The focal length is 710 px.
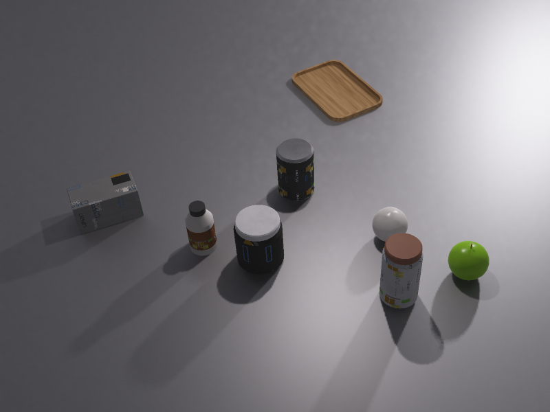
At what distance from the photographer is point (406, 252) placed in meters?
1.166

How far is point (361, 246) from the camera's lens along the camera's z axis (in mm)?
1356

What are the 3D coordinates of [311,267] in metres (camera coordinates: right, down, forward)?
(0.067, 0.114, 1.325)

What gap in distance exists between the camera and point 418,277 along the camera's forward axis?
47.22 inches

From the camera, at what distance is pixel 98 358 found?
1204mm

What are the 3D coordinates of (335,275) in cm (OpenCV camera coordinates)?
(11.0, 12.8, 130.7)

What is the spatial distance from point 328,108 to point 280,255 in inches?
19.48

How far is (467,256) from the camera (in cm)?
124.3

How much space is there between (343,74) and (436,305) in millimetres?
724

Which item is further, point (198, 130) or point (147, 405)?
point (198, 130)

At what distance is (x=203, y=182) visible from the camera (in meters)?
1.509

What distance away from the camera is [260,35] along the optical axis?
1918mm

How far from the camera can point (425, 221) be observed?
139.4 centimetres

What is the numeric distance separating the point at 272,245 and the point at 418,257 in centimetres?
26.1

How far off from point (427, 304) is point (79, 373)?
60.4 cm

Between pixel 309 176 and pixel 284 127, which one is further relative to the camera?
pixel 284 127

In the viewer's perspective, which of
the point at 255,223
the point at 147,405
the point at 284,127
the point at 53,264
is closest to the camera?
the point at 147,405

